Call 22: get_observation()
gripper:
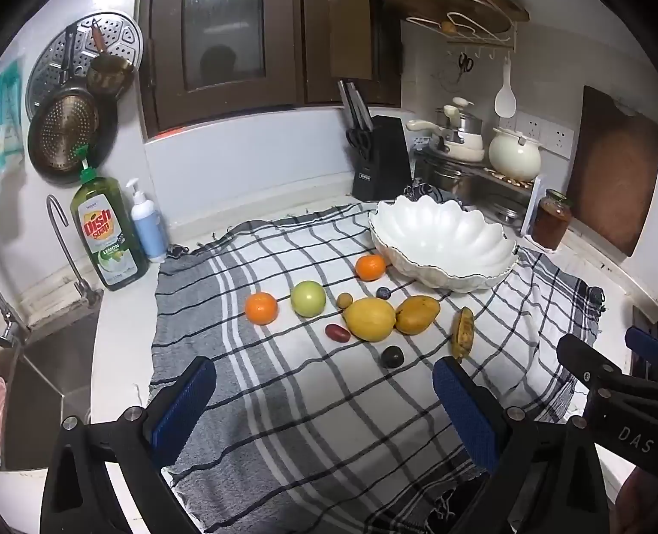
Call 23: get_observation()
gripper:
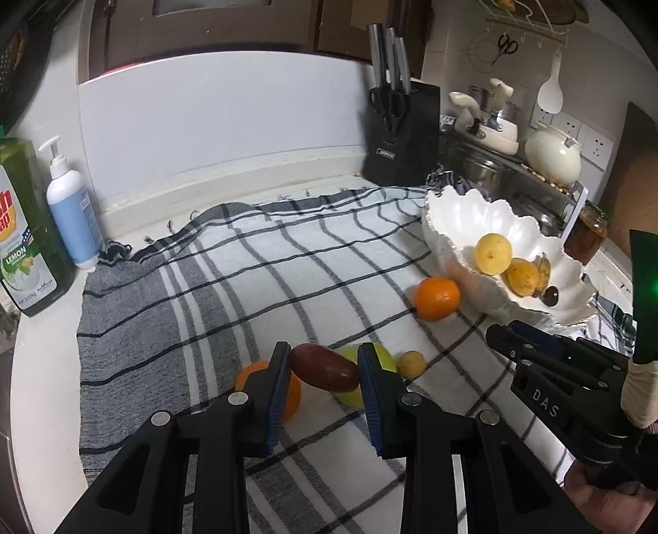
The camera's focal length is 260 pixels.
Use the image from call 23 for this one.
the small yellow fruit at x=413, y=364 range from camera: 20 centimetres.
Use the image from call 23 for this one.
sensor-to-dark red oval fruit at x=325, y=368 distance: 10 centimetres.
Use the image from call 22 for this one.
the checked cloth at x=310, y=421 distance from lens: 24 centimetres.
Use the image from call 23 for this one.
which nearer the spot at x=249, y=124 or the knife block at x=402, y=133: The spot at x=249, y=124.
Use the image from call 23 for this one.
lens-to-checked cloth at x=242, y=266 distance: 29 centimetres.
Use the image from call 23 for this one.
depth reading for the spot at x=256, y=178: 42 centimetres.
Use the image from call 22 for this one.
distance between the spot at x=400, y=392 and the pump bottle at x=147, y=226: 53 centimetres.
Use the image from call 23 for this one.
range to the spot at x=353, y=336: 23 centimetres.
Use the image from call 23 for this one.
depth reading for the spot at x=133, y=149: 27 centimetres.
